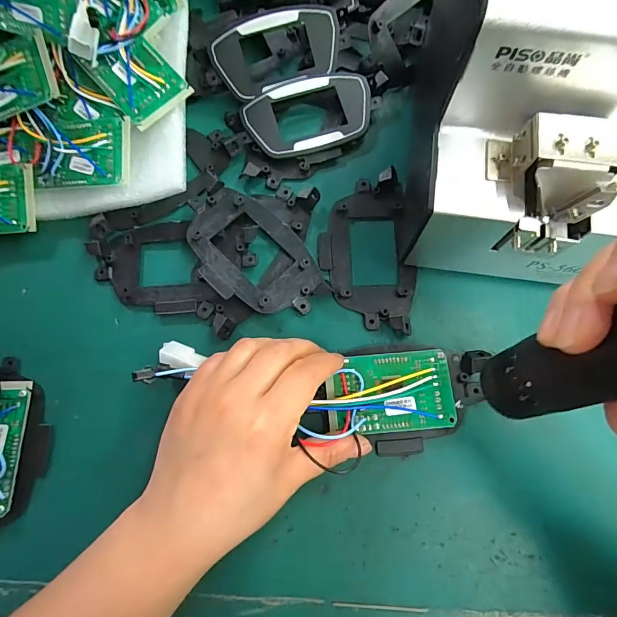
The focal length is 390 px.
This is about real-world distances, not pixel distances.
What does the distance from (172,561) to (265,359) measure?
0.353 feet

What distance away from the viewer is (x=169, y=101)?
0.942ft

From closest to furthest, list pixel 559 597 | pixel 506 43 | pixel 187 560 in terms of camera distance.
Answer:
pixel 506 43 → pixel 187 560 → pixel 559 597

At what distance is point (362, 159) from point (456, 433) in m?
0.214

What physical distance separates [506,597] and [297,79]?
1.263 feet

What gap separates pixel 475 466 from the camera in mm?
250

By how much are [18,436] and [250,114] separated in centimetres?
28.0

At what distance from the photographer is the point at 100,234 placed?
0.946 ft

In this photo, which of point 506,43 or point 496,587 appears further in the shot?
point 496,587

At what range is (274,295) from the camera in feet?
0.907

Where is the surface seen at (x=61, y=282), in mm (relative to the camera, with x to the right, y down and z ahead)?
(-180, -19, 286)

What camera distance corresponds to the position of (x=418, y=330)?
274 millimetres

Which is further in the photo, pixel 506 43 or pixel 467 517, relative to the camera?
pixel 467 517

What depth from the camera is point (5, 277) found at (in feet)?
0.945

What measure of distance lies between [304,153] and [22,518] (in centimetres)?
31.4

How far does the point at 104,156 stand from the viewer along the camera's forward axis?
0.925 ft

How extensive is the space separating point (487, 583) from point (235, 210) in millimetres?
289

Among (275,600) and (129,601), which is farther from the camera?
(275,600)

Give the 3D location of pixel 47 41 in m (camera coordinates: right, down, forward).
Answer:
(-0.186, -0.190, 0.280)

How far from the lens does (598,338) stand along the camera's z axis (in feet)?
0.420

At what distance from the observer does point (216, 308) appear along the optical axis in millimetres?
274

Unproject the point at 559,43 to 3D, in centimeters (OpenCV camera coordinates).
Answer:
(10.9, -11.5, 17.1)

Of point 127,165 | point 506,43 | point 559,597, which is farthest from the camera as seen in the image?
point 127,165
